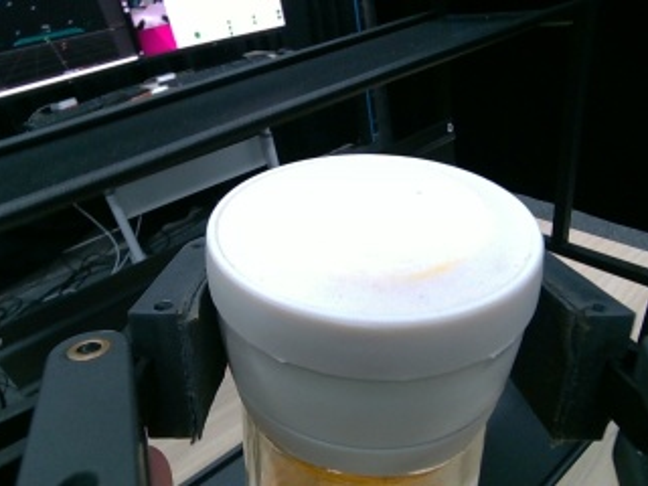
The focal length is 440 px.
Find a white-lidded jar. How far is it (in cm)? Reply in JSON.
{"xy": [373, 250], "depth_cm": 7.0}
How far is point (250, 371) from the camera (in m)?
0.072
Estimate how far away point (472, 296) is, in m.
0.061
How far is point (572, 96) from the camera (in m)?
0.330
